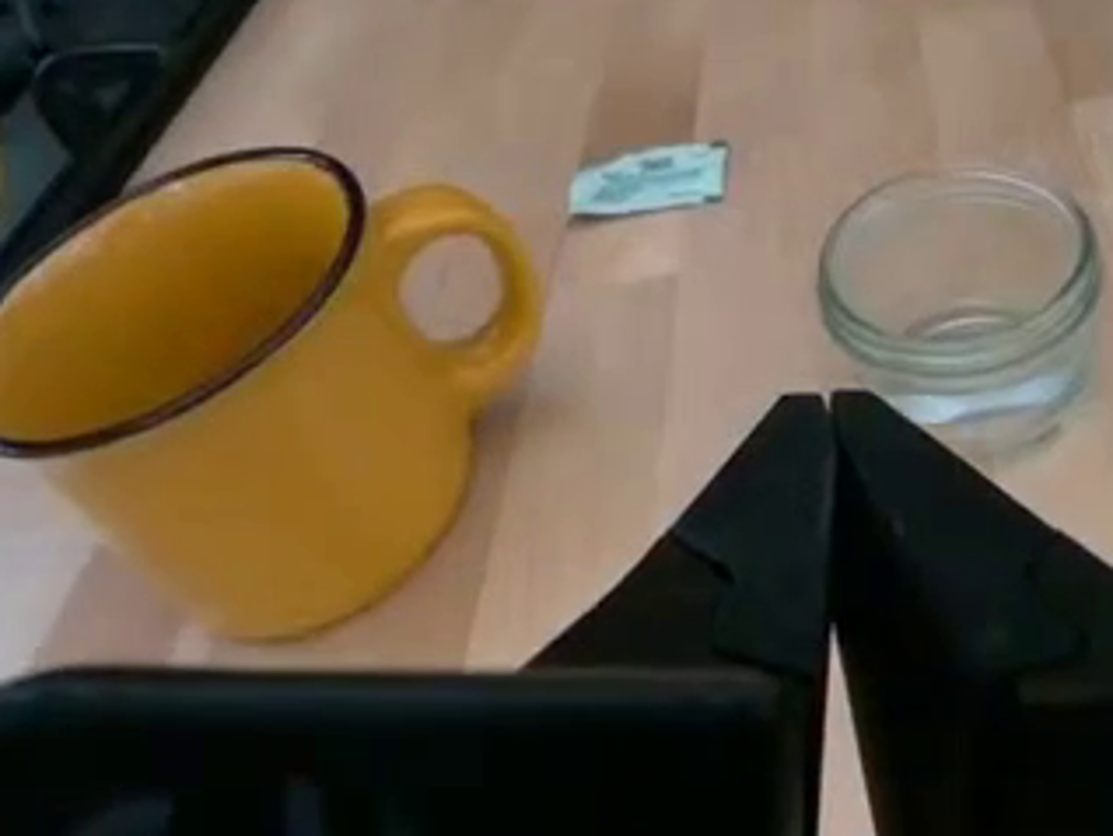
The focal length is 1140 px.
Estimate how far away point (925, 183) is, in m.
0.320
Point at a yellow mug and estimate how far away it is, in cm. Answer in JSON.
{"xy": [120, 362], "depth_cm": 32.7}
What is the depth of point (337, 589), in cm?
30.9
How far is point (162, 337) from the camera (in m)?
0.335
